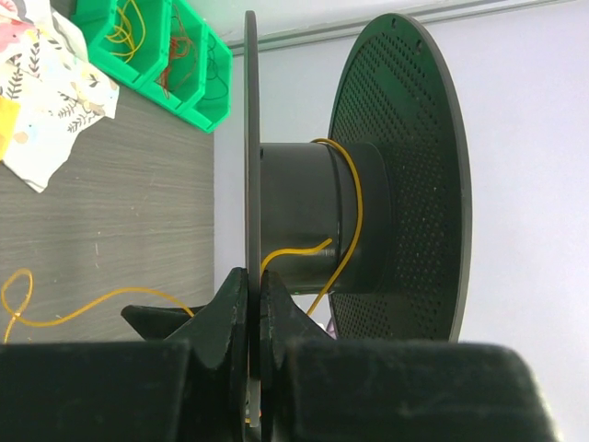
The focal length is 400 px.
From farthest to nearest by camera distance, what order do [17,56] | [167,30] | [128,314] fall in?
[167,30], [17,56], [128,314]

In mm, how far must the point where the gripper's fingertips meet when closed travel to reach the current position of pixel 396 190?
66

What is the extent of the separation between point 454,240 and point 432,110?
1.79 inches

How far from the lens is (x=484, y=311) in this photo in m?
0.826

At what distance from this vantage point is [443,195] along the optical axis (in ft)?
0.438

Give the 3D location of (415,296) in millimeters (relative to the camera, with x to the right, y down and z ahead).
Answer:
(44, 28, 150)

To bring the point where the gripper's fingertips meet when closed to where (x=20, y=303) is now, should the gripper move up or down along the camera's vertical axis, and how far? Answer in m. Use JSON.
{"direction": "down", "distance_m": 0.085}

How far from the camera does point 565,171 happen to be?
0.787 metres

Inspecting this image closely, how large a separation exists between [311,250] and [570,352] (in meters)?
0.833

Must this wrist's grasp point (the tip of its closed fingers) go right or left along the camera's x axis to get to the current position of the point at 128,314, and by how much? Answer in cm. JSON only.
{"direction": "left", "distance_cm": 15.9}

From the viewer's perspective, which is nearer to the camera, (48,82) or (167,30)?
(48,82)

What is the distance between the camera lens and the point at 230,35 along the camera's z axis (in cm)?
90.6

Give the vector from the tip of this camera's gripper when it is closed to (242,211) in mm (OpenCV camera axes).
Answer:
(-111, -42, 806)

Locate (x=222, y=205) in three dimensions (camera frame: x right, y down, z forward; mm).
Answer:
(-179, -37, 967)

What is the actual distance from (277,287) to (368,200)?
0.070m

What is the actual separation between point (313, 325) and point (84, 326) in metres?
0.594

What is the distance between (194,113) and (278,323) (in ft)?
2.494

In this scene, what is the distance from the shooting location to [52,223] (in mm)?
513

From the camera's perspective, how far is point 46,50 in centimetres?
47.4

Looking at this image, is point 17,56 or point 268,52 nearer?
point 17,56

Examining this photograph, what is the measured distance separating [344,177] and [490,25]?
0.829 meters

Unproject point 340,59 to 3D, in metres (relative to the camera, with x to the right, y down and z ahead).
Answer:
(0.102, -0.361, 0.903)

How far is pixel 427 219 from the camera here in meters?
0.142

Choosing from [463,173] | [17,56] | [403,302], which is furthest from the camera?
[17,56]

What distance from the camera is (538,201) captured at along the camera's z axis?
79.9 centimetres

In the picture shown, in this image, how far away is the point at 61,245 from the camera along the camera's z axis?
52.6 centimetres
